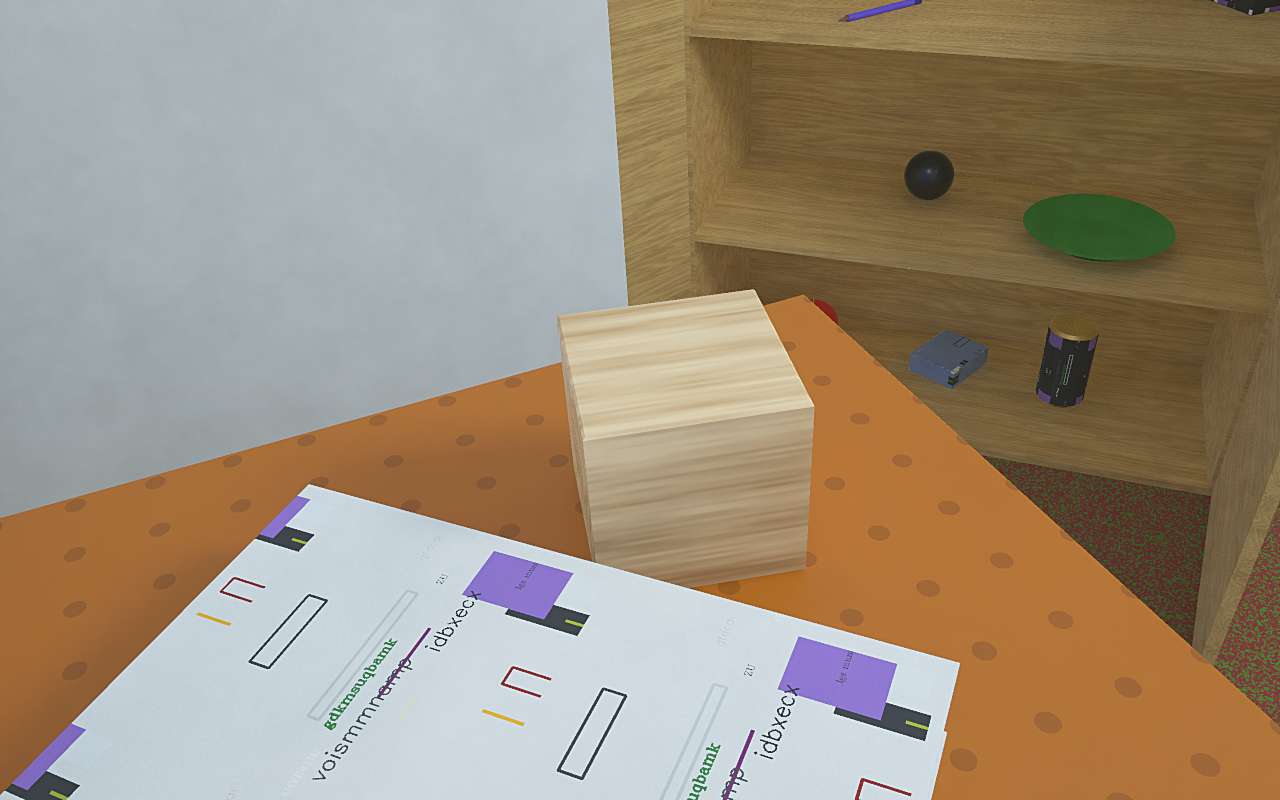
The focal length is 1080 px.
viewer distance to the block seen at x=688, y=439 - 0.280 m
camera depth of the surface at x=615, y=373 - 0.296 m
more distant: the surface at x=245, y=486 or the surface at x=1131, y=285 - The surface at x=1131, y=285
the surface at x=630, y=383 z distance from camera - 0.292 m
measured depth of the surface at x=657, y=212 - 1.396 m
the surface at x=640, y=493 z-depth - 0.288 m
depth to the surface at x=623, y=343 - 0.308 m
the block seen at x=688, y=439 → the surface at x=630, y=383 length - 0.024 m
